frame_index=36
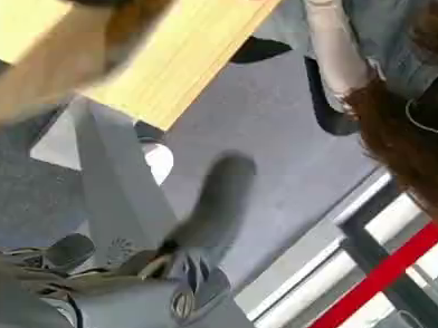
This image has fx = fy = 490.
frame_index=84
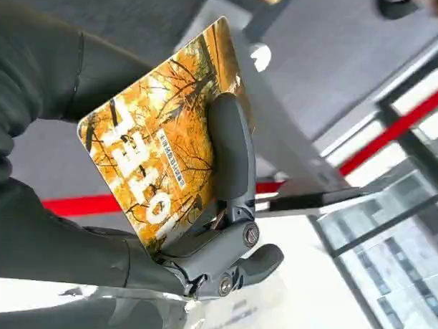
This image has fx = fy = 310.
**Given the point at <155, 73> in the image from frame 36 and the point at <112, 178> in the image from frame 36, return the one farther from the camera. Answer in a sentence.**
Of the point at <155, 73> in the image from frame 36 and the point at <112, 178> in the image from frame 36, the more distant from the viewpoint is the point at <112, 178> in the image from frame 36.

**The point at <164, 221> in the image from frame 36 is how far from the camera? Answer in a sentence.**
Looking through the camera, the point at <164, 221> in the image from frame 36 is about 1.4 m away.

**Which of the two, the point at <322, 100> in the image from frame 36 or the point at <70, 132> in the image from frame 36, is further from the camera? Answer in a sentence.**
Looking at the point at <322, 100> in the image from frame 36 and the point at <70, 132> in the image from frame 36, the one further back is the point at <70, 132> in the image from frame 36.

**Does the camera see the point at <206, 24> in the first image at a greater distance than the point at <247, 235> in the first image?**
Nope

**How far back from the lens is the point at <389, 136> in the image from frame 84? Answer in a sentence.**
The estimated depth of the point at <389, 136> in the image from frame 84 from the camera is 1.4 m.

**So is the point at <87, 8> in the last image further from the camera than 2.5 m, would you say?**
Nope

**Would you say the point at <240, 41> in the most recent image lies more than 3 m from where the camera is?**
Nope

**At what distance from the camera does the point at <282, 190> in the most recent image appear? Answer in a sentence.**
From where the picture was taken, the point at <282, 190> in the most recent image is about 1.2 m away.

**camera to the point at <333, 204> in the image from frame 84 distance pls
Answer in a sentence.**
As far as I can tell, the point at <333, 204> in the image from frame 84 is 1.0 m from the camera.

